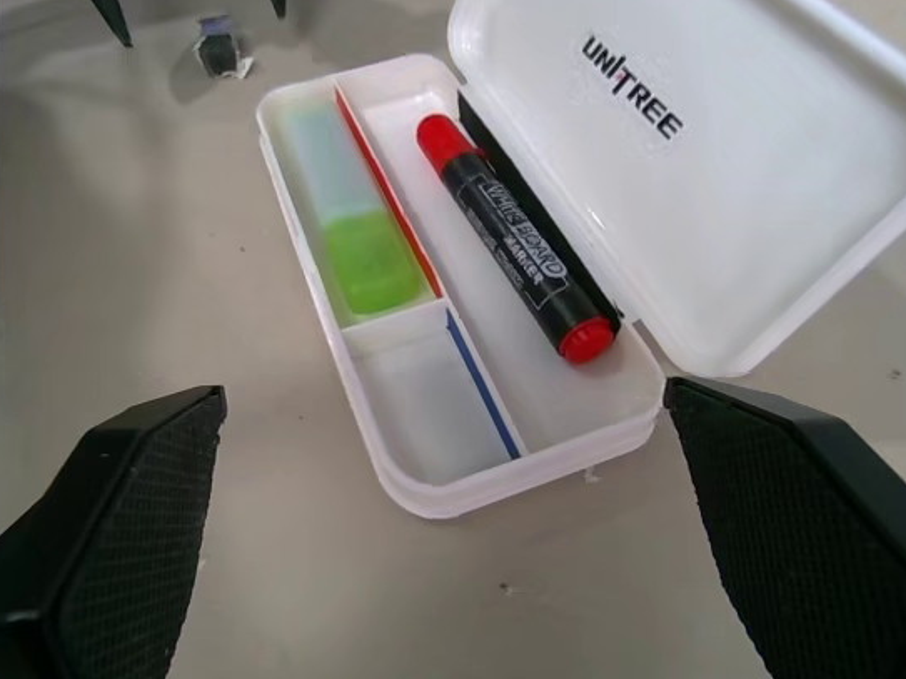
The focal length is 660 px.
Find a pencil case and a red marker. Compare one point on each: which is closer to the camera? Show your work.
Pencil case: pixel (706, 164), depth ≈ 17.7 cm
Red marker: pixel (514, 237), depth ≈ 21.7 cm
Comparison: 17.7 < 21.7
Closer to the camera: pencil case
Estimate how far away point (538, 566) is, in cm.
17.2
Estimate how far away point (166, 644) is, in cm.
7.6
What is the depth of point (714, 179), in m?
0.17
